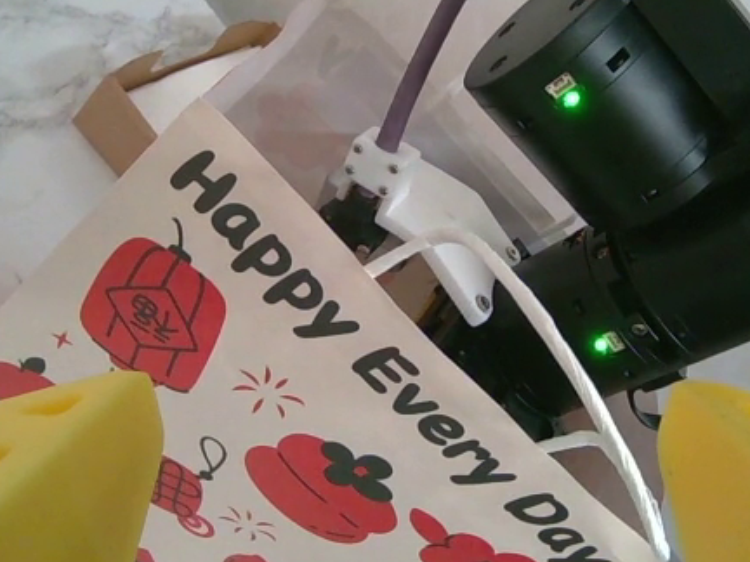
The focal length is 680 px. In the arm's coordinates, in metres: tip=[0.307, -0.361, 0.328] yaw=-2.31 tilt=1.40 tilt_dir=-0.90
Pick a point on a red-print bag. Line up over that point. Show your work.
Red-print bag: at (151, 307)
Where the gripper would land: below the picture
Gap right in the picture ≈ -0.006 m
Gap up in the picture ≈ 0.079 m
Picture right, in the arm's axes = (cos(yaw), sin(yaw)) = (cos(-2.31), sin(-2.31)) = (-0.674, -0.739)
Picture up, in the arm's axes = (-sin(yaw), cos(yaw)) = (0.739, -0.674)
Move = gap right × picture right + gap up × picture up = -0.006 × (-0.674, -0.739) + 0.079 × (0.739, -0.674) = (0.062, -0.049) m
Goal = tip + move = (0.307, -0.361) + (0.062, -0.049) = (0.369, -0.410) m
Distance to move = √(0.062² + (-0.049)²) = 0.079 m
Lined up before the move (within 0.02 m)? 0.079 ≥ 0.02, so no
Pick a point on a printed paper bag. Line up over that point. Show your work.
Printed paper bag: at (344, 479)
Where the gripper would land: below the picture
Gap right in the picture ≈ 0.077 m
Gap up in the picture ≈ 0.054 m
Picture right, in the arm's axes = (cos(yaw), sin(yaw)) = (cos(-2.31), sin(-2.31)) = (-0.674, -0.739)
Picture up, in the arm's axes = (-sin(yaw), cos(yaw)) = (0.739, -0.674)
Move = gap right × picture right + gap up × picture up = 0.077 × (-0.674, -0.739) + 0.054 × (0.739, -0.674) = (-0.012, -0.093) m
Goal = tip + move = (0.307, -0.361) + (-0.012, -0.093) = (0.295, -0.454) m
Distance to move = √((-0.012)² + (-0.093)²) = 0.094 m
Lined up before the move (within 0.02 m)? 0.094 ≥ 0.02, so no
